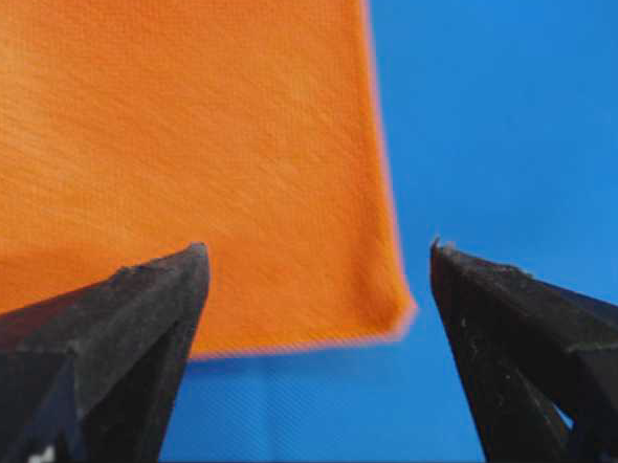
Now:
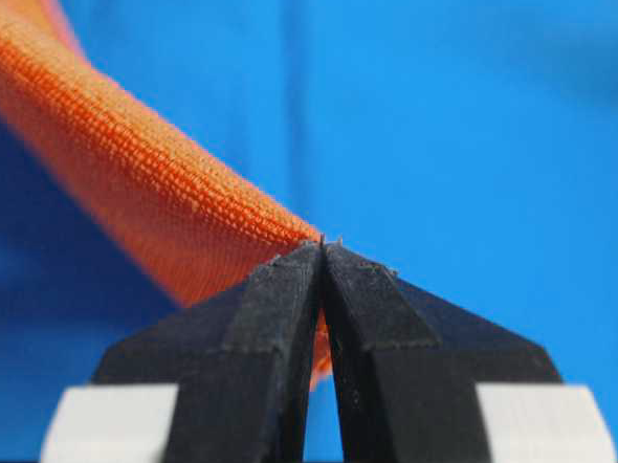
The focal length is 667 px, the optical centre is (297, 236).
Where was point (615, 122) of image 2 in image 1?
out of view
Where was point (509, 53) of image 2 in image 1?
out of view
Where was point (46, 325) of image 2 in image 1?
out of view
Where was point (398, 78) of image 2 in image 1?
out of view
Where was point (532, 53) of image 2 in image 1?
out of view
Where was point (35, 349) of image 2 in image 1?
out of view
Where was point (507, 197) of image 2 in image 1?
out of view
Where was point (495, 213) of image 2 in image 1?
out of view
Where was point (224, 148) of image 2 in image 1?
out of view
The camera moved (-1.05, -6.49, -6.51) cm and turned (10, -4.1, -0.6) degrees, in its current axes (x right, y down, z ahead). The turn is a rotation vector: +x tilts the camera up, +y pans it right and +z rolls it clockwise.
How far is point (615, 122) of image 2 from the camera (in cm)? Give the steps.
Match in image 1: out of view, so can't triangulate
Depth ≈ 35.6 cm
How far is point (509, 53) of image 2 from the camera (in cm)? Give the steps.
Match in image 1: out of view, so can't triangulate
Depth ≈ 36.4 cm
